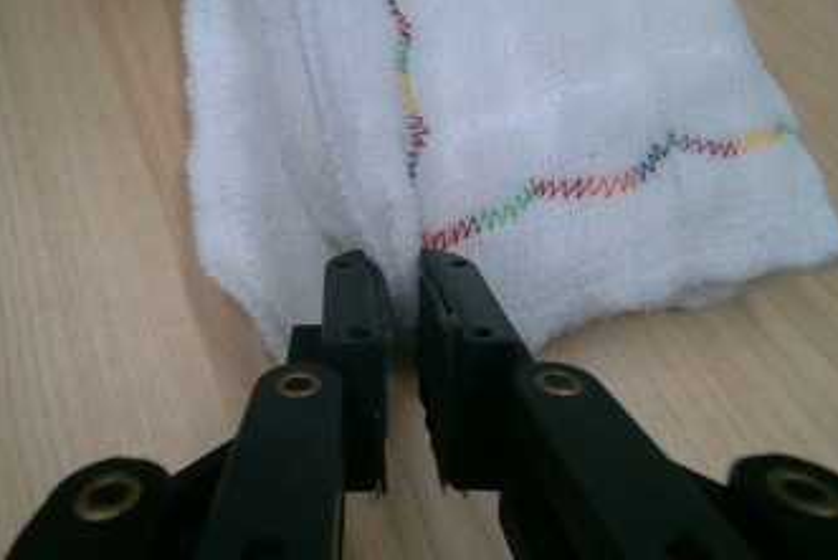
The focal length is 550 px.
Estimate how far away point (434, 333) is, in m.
0.084
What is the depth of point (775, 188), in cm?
12.9
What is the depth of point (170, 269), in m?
0.128
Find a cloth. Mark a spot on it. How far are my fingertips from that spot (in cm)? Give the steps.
Where the fingertips would meet: at (394, 287), depth ≈ 11.2 cm
Cloth: at (500, 107), depth ≈ 11.9 cm
Ahead = object depth − fingertip depth = 11.9 − 11.2 = 0.7 cm
Right of the fingertips ≈ 2.3 cm
Down from the fingertips ≈ -3.8 cm
Total distance = √(ahead² + right² + down²) = √(0.7² + 2.3² + (-3.8)²) = 4.5 cm
